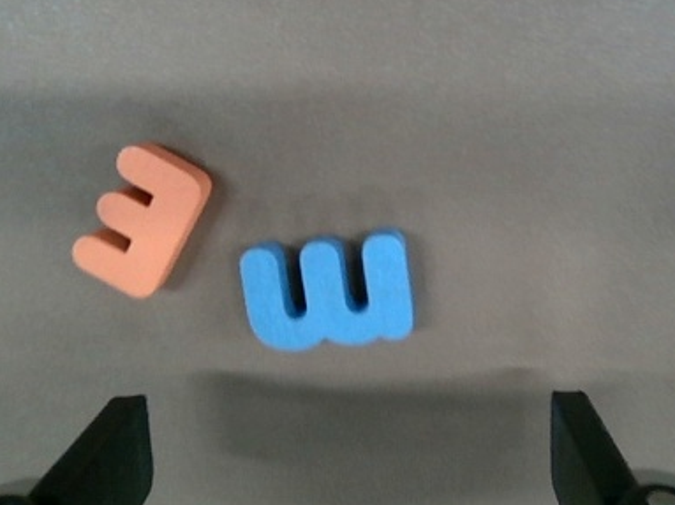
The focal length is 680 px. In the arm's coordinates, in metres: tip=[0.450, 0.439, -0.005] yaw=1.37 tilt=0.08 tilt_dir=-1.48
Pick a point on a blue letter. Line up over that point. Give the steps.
Blue letter: pixel (325, 291)
Where the gripper would land: (350, 407)
Gap right in the picture: about -0.003 m
Gap up in the picture: about 0.033 m
Picture right, in the arm's axes = (cos(yaw), sin(yaw)) = (cos(1.37), sin(1.37)) = (0.199, 0.980)
Picture up, in the arm's axes = (-sin(yaw), cos(yaw)) = (-0.980, 0.199)
Move = gap right * picture right + gap up * picture up = -0.003 * (0.199, 0.980) + 0.033 * (-0.980, 0.199) = (-0.033, 0.004) m
Goal = tip + move = (0.450, 0.439) + (-0.033, 0.004) = (0.417, 0.443) m
Distance to move = sqrt((-0.033)^2 + 0.004^2) = 0.033 m
Lined up before moving (within 0.02 m)? 0.033 >= 0.02, so no
